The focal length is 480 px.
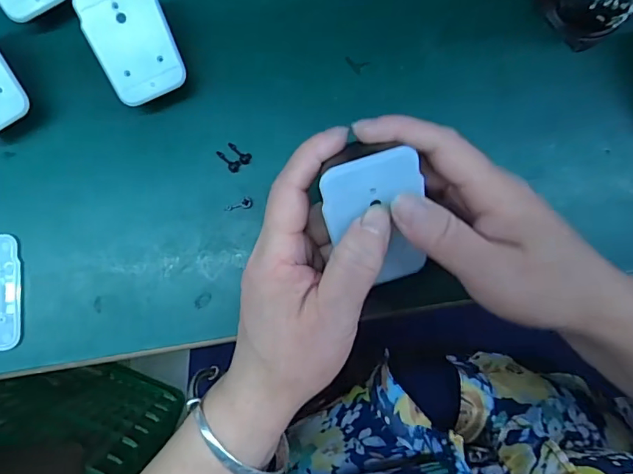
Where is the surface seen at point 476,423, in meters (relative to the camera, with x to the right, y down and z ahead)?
(0.092, 0.108, 0.297)

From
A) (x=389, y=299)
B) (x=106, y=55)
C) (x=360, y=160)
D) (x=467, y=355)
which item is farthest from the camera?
(x=467, y=355)

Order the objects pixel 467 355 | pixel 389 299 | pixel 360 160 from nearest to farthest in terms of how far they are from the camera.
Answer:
pixel 360 160 → pixel 389 299 → pixel 467 355

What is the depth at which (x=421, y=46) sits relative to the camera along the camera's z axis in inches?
12.32

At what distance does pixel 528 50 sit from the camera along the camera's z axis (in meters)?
0.32

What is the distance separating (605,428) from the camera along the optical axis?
320 millimetres

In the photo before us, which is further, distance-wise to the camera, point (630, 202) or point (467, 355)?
point (467, 355)

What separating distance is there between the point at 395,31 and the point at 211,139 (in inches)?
5.34

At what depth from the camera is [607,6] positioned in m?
0.29

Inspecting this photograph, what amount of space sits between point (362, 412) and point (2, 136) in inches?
11.41

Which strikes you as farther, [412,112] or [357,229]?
[412,112]

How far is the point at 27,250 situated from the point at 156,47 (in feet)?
0.49

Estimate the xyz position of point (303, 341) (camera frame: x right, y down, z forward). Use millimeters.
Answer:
(-7, 46, 215)

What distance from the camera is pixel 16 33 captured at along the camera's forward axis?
0.30 m

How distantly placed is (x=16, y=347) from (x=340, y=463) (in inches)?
8.27

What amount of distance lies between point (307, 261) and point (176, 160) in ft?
0.40

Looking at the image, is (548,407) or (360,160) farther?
(548,407)

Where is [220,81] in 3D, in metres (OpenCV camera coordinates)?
(-0.062, -0.101, 0.303)

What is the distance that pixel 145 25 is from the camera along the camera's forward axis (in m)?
0.27

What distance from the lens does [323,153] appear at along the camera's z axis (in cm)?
22.4

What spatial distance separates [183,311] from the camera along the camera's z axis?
11.43 inches

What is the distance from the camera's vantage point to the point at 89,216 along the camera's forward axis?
29.0 cm

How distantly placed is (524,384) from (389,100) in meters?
0.20
